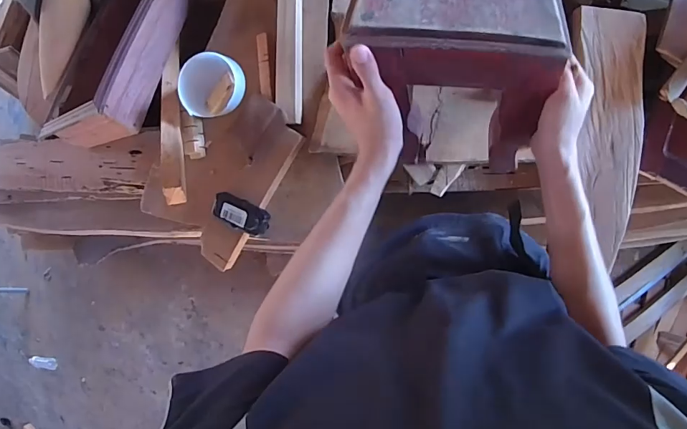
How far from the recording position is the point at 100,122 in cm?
75.5

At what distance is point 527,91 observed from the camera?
0.43 metres

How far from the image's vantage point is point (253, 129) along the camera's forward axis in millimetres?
778

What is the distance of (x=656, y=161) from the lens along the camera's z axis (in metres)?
0.62

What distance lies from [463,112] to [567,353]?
1.625ft

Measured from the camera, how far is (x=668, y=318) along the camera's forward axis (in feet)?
4.54

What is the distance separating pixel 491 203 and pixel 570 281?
34.2cm

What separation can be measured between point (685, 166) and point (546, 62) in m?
0.46

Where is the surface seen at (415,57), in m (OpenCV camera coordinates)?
(0.072, -0.157, 0.417)

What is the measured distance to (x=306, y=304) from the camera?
1.567ft

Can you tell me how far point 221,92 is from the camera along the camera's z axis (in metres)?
0.75

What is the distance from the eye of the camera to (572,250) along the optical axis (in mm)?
446

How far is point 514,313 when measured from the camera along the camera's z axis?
380 mm

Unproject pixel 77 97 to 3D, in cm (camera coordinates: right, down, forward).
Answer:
(-65.5, -25.7, 90.1)

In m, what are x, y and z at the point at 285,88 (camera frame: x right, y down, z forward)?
(-0.104, -0.220, 0.750)

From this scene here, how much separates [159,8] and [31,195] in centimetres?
70.8

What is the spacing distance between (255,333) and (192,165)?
1.520ft
